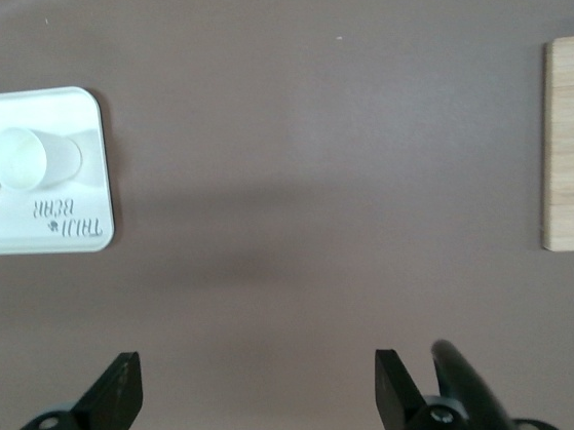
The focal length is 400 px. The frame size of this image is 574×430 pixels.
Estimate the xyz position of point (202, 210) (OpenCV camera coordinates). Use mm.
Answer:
(-112, -5, 526)

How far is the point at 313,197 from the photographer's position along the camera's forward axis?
50.4 cm

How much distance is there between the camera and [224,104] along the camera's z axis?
0.50 m

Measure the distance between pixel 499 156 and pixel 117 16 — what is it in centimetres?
50.4

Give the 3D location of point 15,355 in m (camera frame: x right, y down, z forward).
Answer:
(-0.416, 0.216, 0.601)

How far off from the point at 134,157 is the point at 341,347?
375mm

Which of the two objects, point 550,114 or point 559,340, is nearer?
point 550,114

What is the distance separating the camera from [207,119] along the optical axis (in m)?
0.51

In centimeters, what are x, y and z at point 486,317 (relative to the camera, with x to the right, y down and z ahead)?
(25.0, 12.9, 49.8)

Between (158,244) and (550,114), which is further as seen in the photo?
(158,244)

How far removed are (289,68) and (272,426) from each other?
19.13 inches

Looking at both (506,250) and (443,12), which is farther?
(506,250)

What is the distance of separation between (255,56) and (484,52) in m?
0.27

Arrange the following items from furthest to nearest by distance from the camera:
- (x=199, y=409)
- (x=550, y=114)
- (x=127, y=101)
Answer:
(x=199, y=409) → (x=127, y=101) → (x=550, y=114)

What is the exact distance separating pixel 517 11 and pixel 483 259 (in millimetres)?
286

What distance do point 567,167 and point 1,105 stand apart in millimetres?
723

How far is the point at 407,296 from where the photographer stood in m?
0.51

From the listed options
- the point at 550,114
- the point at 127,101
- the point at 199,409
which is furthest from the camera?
the point at 199,409

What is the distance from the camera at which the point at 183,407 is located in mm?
576

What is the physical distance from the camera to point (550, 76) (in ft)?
1.43

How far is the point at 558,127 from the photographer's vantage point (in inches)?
17.43

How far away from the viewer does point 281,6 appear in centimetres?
47.3

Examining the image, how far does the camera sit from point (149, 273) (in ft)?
1.80
